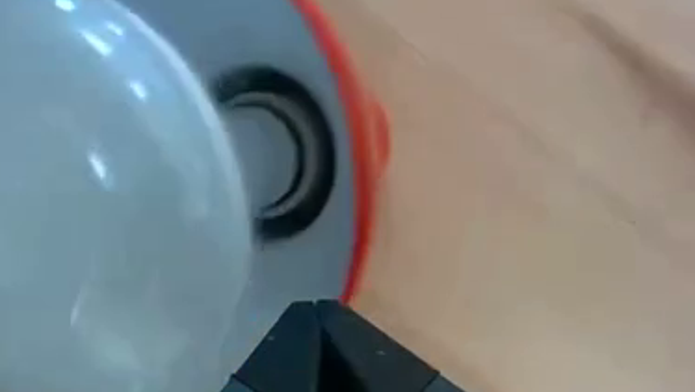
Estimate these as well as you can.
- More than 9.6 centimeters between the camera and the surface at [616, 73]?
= Yes.
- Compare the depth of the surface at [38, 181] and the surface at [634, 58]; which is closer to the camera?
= surface at [38, 181]
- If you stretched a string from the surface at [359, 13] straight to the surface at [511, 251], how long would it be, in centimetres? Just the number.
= 11.7
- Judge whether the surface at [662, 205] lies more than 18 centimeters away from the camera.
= Yes.
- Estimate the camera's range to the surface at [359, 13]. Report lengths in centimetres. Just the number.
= 26.3
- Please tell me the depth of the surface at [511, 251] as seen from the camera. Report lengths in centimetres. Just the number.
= 24.6
